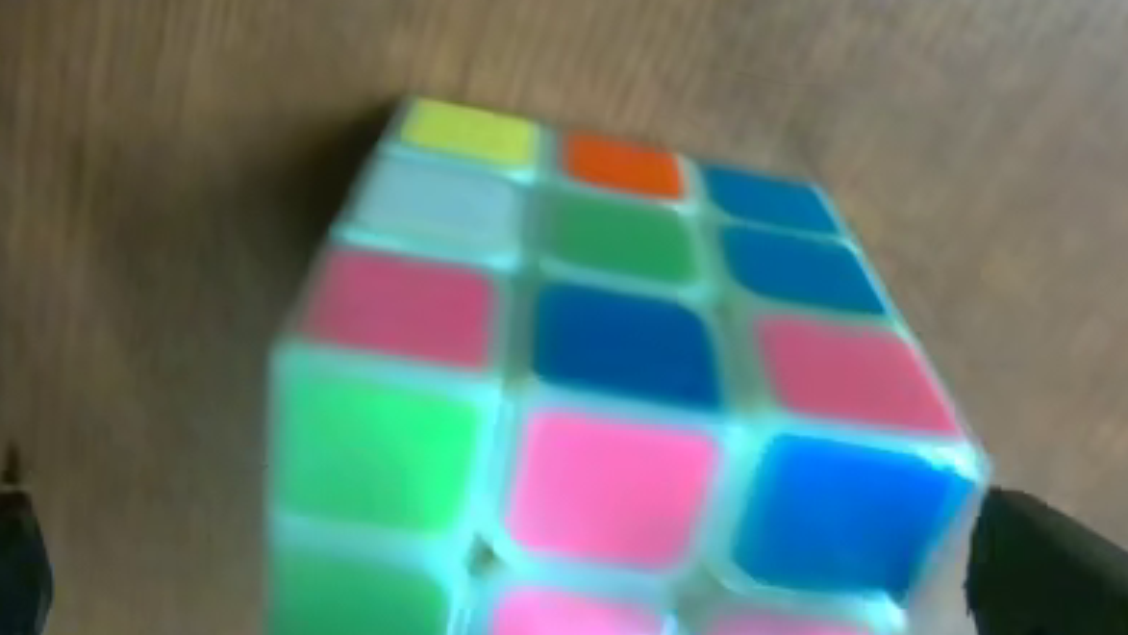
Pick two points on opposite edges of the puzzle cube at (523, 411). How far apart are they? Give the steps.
True size ≈ 5.5 cm
Endpoints: (272, 411), (953, 411)
Size in pixels = 953 - 272 = 681 px
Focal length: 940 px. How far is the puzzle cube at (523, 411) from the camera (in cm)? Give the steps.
Depth = focal length × true size / size in pixels = 940 × 5.5 / 681 = 7.6 cm
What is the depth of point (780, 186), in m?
0.119
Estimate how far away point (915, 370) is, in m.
0.081
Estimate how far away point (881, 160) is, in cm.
12.2
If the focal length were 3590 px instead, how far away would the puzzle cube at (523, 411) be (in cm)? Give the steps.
Depth = focal length × true size / size in pixels = 3590 × 5.5 / 681 = 29.0 cm
